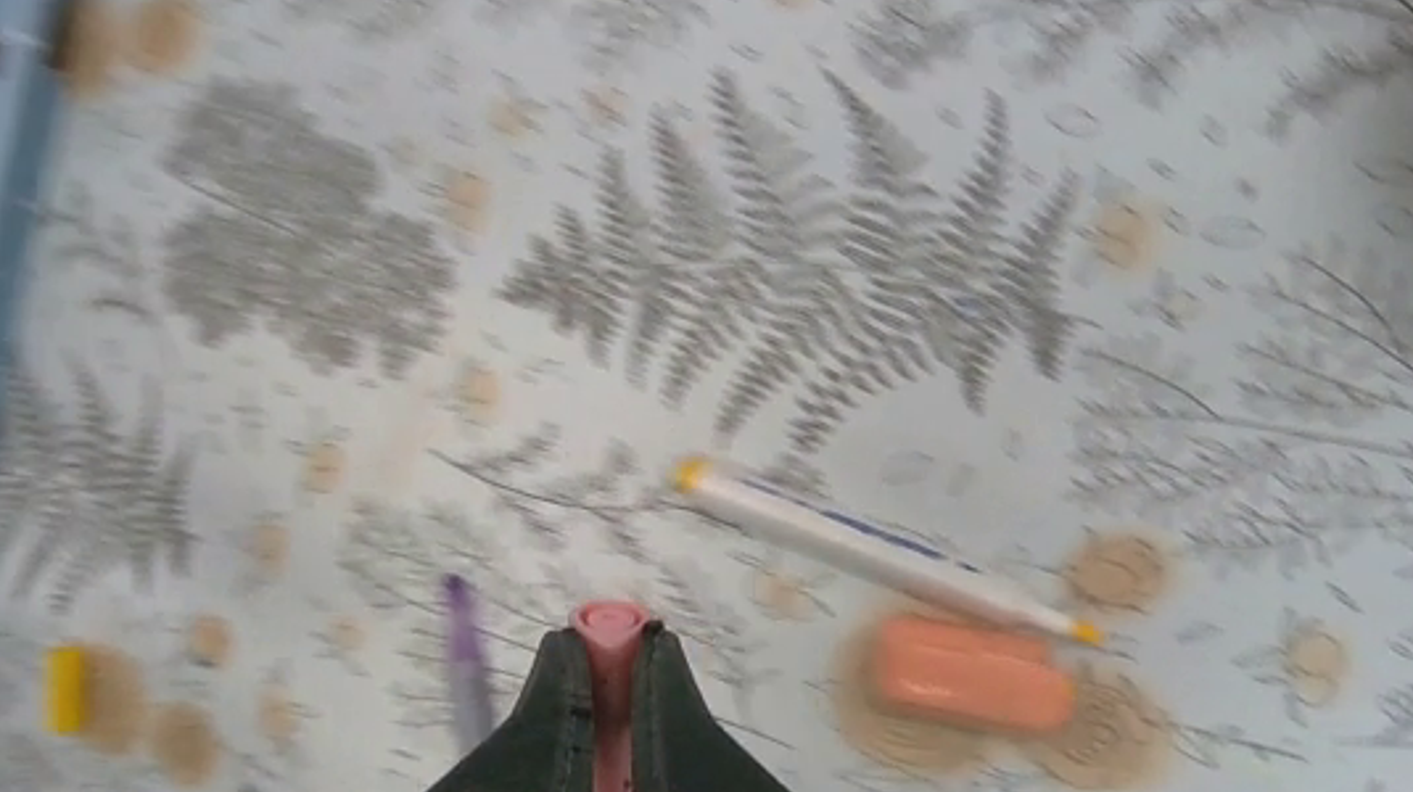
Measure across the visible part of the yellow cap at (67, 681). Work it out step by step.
True size: about 3.3 cm
Edges: (67, 645), (67, 735)
Size in the image = 735 - 645 = 90 px
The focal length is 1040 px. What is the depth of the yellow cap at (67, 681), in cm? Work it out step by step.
Distance = focal length * true size / size in the image = 1040 * 3.3 / 90 = 38.1 cm
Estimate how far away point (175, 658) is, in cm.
36.3
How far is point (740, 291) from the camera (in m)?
0.28
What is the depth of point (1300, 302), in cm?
23.1
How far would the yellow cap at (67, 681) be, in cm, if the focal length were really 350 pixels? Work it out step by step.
Distance = focal length * true size / size in the image = 350 * 3.3 / 90 = 12.8 cm
